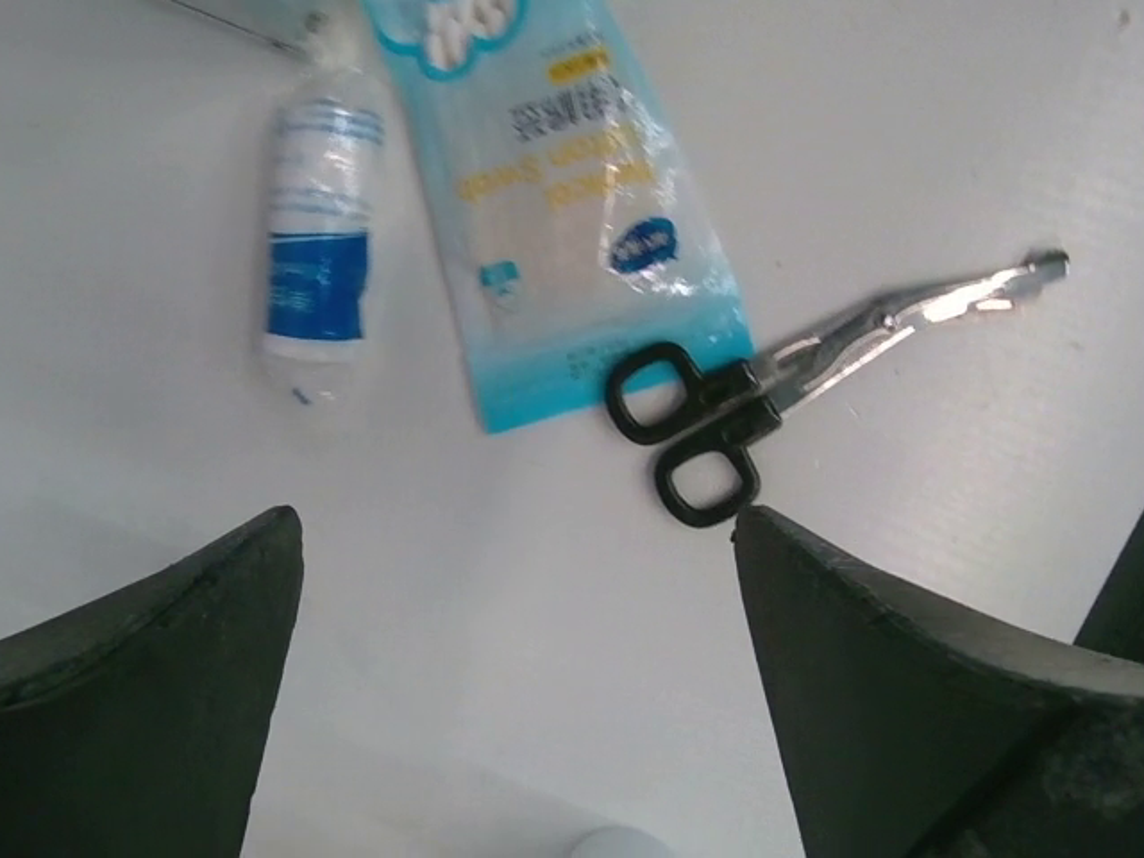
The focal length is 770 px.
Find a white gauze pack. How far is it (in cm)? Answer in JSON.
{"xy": [583, 260], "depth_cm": 25.3}
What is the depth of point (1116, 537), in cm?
24.4
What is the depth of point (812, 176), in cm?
24.4
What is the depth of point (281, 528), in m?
0.136
